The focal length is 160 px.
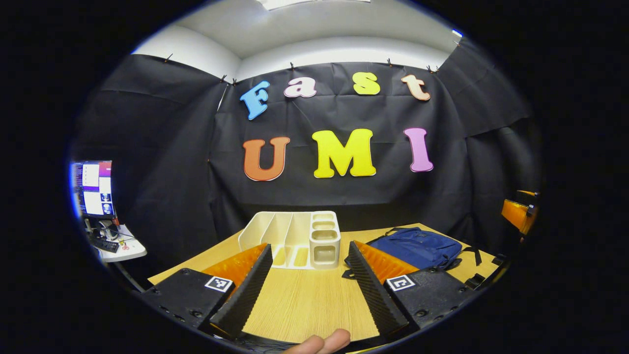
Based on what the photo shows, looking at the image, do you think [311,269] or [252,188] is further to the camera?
[252,188]

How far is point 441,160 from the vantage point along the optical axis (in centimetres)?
65.2

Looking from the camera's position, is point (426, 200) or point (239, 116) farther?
point (239, 116)

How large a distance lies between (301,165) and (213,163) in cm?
60.7

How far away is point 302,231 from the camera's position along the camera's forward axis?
0.63m

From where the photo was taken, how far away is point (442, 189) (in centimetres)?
63.0

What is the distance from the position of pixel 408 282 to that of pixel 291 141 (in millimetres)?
889

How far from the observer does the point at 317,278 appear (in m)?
0.37

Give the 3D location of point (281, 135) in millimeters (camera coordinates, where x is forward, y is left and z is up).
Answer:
(876, 190, 290)

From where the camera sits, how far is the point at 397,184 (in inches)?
29.91

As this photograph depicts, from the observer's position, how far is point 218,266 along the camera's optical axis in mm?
78

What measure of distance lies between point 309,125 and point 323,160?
0.824 feet

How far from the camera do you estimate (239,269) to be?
82 millimetres

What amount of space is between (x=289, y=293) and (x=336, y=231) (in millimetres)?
273

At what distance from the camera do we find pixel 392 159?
30.35 inches

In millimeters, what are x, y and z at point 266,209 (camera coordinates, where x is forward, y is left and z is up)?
(859, 272, -202)

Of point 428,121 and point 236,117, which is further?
point 236,117
